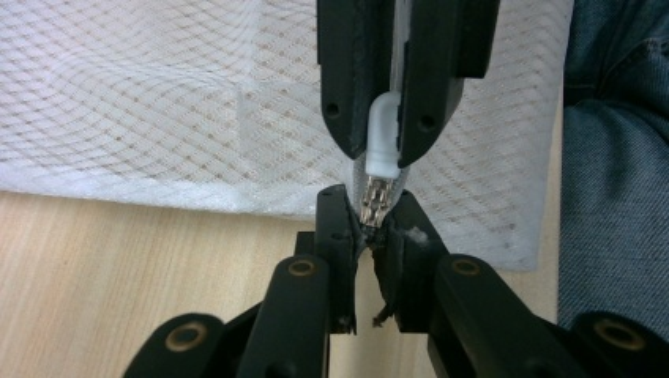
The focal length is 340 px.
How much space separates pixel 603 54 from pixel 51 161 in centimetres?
32.2

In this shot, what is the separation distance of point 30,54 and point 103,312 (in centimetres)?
12.6

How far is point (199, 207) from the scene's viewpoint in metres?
0.14

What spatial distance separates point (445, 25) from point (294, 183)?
0.280 ft

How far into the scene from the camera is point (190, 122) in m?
0.15

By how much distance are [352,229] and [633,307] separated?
0.16 m

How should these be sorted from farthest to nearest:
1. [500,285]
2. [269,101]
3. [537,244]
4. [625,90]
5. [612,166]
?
[625,90] → [612,166] → [269,101] → [537,244] → [500,285]

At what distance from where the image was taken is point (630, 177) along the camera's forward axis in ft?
0.56

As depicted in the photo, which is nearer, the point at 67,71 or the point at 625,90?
the point at 67,71

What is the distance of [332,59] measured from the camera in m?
0.06

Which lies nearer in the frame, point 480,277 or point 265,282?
point 480,277

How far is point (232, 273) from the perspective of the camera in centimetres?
13.1

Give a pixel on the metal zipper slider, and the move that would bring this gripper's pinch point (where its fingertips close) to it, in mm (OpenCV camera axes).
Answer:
[376,202], offset (0, -4, -35)

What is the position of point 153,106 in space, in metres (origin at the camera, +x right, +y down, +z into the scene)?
(-0.079, -0.036, 0.149)

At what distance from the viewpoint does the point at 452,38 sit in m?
0.06

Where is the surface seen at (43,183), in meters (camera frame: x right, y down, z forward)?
(-0.123, -0.002, 0.143)

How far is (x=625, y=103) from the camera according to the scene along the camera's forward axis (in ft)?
0.70

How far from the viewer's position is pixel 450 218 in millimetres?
126
